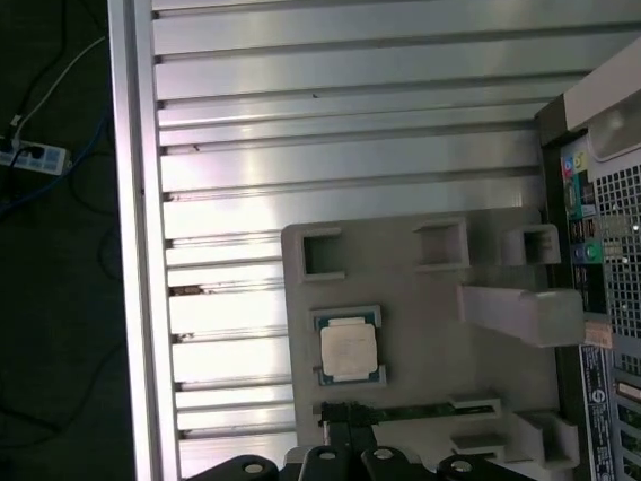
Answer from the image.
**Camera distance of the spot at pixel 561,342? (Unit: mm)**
225 millimetres

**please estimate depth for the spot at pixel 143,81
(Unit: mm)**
380 millimetres

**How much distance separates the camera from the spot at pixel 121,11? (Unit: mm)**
382 millimetres

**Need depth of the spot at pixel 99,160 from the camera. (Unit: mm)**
1204 millimetres

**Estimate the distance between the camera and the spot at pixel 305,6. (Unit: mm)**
386 millimetres

